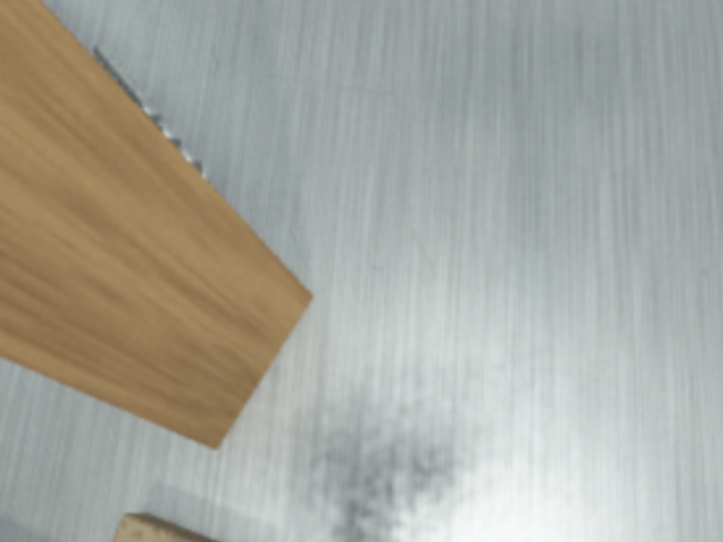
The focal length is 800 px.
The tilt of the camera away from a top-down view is 17 deg.
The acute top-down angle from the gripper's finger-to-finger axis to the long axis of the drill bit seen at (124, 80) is 49 deg.
